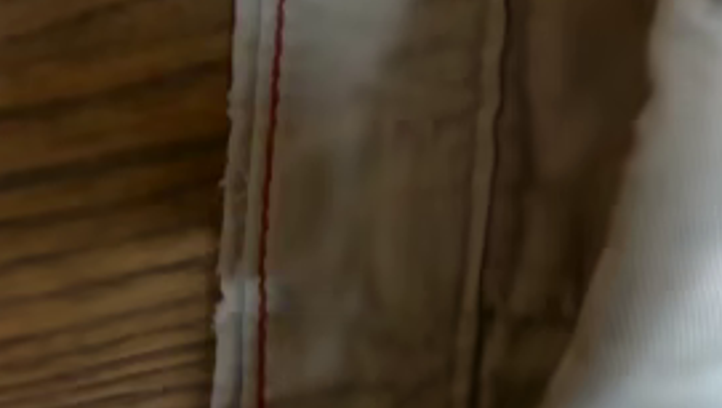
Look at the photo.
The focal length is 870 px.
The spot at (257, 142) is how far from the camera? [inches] About 5.1 in from the camera.
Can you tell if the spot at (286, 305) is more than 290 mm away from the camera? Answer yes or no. no
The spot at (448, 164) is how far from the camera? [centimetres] Its depth is about 12.8 cm.
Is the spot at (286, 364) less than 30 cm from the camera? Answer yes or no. yes
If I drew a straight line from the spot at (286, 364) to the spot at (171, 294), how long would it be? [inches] Around 0.8 in, point to point.
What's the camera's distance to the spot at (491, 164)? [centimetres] Around 12.6 cm.
